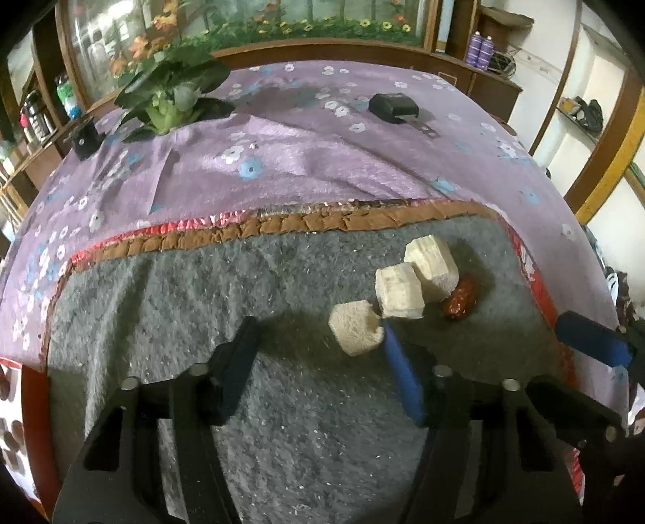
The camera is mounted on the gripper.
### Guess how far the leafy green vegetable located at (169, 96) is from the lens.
About 20.2 centimeters

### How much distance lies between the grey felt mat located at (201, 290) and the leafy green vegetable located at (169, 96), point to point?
About 24.6 centimeters

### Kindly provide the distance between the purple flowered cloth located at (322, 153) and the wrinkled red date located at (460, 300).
About 14.7 centimeters

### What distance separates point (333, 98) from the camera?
About 28.9 centimeters

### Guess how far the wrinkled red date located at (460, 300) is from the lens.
About 11.7 centimeters

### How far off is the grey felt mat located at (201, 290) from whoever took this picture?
About 13.3 centimeters

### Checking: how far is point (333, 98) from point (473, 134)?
About 19.7 centimeters

